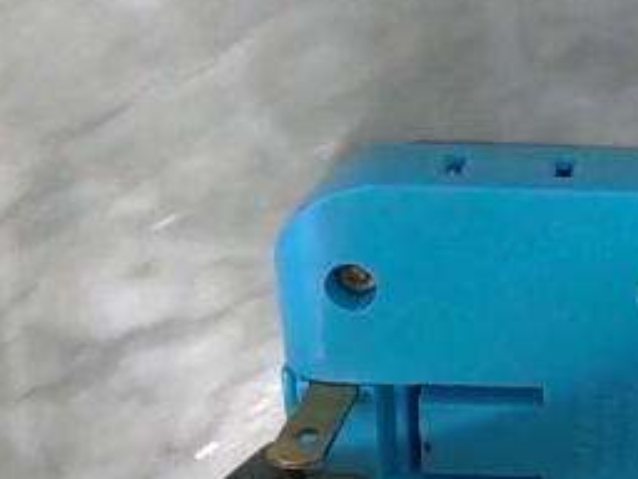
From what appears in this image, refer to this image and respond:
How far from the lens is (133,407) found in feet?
0.546

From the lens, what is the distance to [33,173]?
0.156 m

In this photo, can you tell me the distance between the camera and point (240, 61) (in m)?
0.142

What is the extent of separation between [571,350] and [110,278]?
0.068m

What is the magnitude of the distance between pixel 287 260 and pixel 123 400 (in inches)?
1.99

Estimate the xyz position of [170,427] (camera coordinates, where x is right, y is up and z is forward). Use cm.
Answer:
(-2.1, -2.8, 16.6)

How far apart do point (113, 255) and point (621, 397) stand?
7.3 centimetres

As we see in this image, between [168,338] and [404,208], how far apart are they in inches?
2.05

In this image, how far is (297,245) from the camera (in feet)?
0.415

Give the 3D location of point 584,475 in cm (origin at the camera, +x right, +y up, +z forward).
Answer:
(3.2, -2.8, 12.7)

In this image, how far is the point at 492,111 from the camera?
134mm

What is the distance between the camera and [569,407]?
12.4 cm

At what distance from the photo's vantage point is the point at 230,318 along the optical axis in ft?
0.512

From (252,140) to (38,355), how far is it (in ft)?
0.159

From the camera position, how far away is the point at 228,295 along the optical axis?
0.155m

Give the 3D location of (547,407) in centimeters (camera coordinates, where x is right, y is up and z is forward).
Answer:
(2.7, -2.0, 12.5)

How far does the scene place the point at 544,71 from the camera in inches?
5.12
